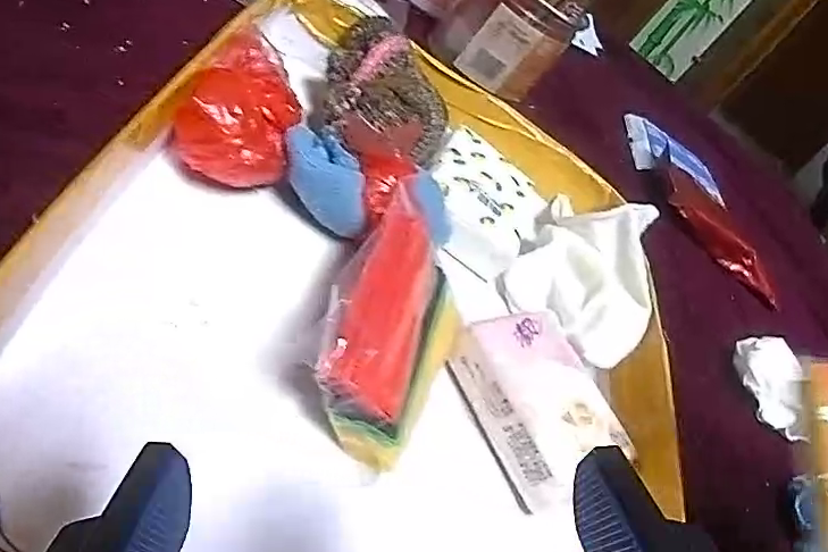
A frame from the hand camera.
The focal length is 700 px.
**Question:** Say which is nearer to the lens: the tissue pack at (536, 408) or the white cloth at (593, 277). Use a full sentence.
**Answer:** Of the two, the tissue pack at (536, 408) and the white cloth at (593, 277), the one nearest the camera is the tissue pack.

**Question:** How far is the white cloth at (593, 277) to the red plastic bag at (235, 118)? Use a full sentence.
**Answer:** The vector from the white cloth at (593, 277) to the red plastic bag at (235, 118) has a length of 7.0 inches.

**Question:** Which of the two, the steel scourer at (383, 90) or the red plastic bag at (235, 118), is further from the camera? Use a full sentence.
**Answer:** Depth comparison of the steel scourer at (383, 90) and the red plastic bag at (235, 118): the farther is the steel scourer.

**Question:** Can you estimate how wide the blue glove at (332, 181) actually is? Use a full sentence.
**Answer:** A gripper closing on the blue glove at (332, 181) needs an opening of about 1.1 inches.

